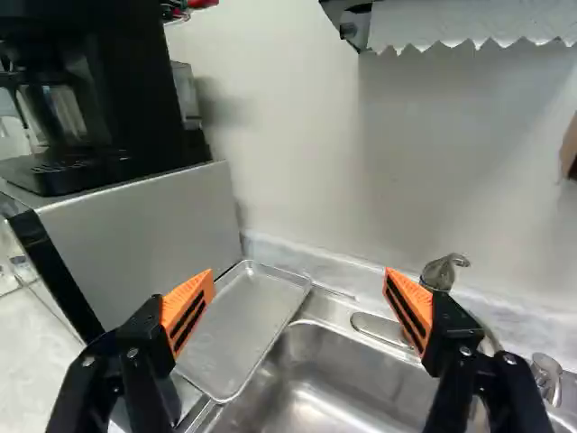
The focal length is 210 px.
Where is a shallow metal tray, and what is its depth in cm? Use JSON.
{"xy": [259, 297], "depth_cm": 55.2}
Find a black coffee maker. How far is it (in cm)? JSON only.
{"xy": [87, 72], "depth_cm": 30.4}
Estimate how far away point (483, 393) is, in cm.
9.9
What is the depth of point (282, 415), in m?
0.479
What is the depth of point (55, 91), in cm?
36.0
